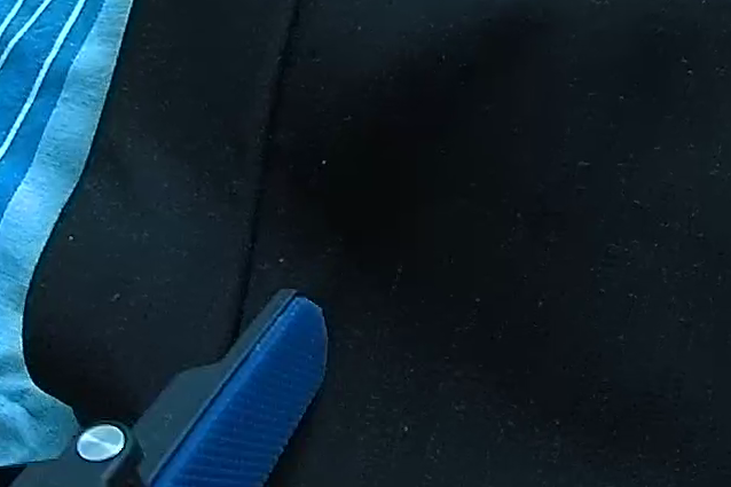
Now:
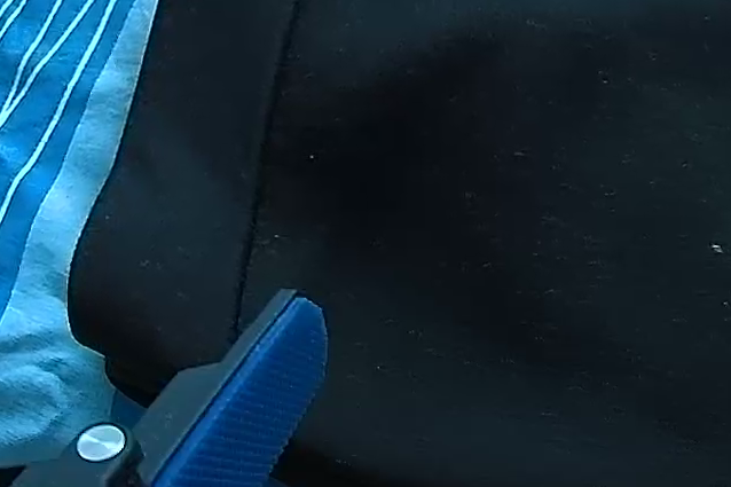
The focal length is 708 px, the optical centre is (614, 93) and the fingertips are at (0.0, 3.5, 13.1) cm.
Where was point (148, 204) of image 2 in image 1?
[119, 219]
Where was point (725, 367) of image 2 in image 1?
out of view
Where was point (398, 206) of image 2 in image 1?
[427, 225]
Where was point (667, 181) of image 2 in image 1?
out of view
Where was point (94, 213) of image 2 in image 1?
[62, 219]
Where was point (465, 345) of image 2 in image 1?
[506, 403]
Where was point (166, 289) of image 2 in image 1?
[138, 328]
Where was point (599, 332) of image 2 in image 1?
[675, 388]
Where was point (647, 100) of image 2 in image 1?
out of view
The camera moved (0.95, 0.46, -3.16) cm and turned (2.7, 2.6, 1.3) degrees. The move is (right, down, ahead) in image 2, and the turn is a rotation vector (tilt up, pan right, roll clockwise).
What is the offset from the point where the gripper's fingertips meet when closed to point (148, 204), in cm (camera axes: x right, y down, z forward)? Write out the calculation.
Same point in image 1: (119, 219)
Lens distortion: noticeable, but triangulation still works here
Without the rotation = (119, 219) rotated by (-2.7, -2.6, -1.3) degrees = (68, 271)
Parallax in x = 68 - 148 = -80 px
Pixels from centre = 68 - 614 = -546 px
Depth = (focal length * move right - pixels from centre * move ahead) / parallax = (708 * 0.95 - (-546) * (-3.16)) / (-80) = (672.6 - 1725.36) / (-80) = -1052.76 / (-80) = 13.2 cm
Right of the camera ≈ -10.5 cm
Down from the camera ≈ 2.5 cm
From the fingertips = (right, down, depth) - fingertips = (-10.5, 2.5, 13.2) - (0.0, 3.5, 13.1) = (-10.5, -1.0, 0.1) cm
Would the fingertips close on that exact spot? no
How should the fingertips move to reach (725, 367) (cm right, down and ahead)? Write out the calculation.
Same point in image 1: out of view, so can't triangulate
Estimated depth ≈ 14.0 cm
Right of the camera ≈ 2.3 cm
Down from the camera ≈ 5.8 cm
From the fingertips = (right, down, depth) - fingertips = (2.3, 5.8, 14.0) - (0.0, 3.5, 13.1) = (2.3, 2.3, 0.9) cm
Would the fingertips close on that exact spot? no
